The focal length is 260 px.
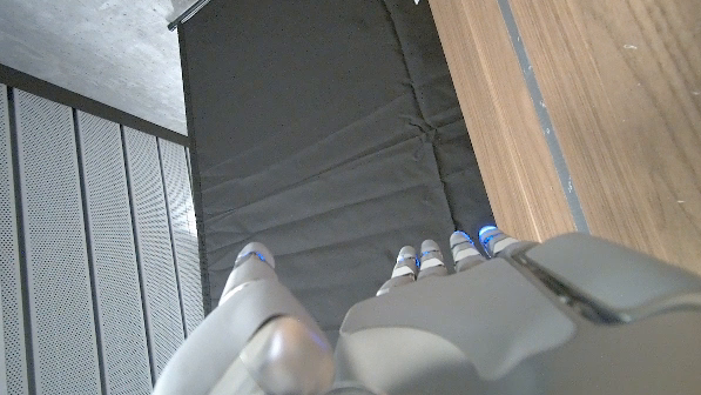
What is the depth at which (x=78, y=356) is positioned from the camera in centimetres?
100.8

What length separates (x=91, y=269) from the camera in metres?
1.14

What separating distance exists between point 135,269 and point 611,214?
5.617ft

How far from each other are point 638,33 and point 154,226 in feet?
6.00

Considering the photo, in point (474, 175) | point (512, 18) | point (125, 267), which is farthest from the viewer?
point (125, 267)

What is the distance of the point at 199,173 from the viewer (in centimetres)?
90.5

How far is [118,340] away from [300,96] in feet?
4.13

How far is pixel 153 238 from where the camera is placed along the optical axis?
1.44 m

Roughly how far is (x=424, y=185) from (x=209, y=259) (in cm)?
69.2

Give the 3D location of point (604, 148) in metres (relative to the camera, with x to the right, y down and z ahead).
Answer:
(0.174, -0.030, 0.174)

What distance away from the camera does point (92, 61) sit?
1.18 meters

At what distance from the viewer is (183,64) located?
40.52 inches

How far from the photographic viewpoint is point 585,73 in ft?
0.58

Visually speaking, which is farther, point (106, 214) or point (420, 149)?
point (106, 214)

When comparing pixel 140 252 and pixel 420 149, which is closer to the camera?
pixel 420 149

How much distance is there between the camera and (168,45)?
119.7 cm

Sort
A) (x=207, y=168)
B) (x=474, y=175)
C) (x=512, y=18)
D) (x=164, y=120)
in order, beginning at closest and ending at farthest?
(x=512, y=18), (x=474, y=175), (x=207, y=168), (x=164, y=120)

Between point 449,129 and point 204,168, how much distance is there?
779mm

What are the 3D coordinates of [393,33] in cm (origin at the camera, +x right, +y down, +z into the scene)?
(11.1, -37.8, 67.2)

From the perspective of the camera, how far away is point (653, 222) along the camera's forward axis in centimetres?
14.8

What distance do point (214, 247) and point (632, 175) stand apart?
3.020 feet

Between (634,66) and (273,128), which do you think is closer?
(634,66)

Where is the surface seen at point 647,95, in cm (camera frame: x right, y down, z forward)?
(15.8, -4.9, 13.6)
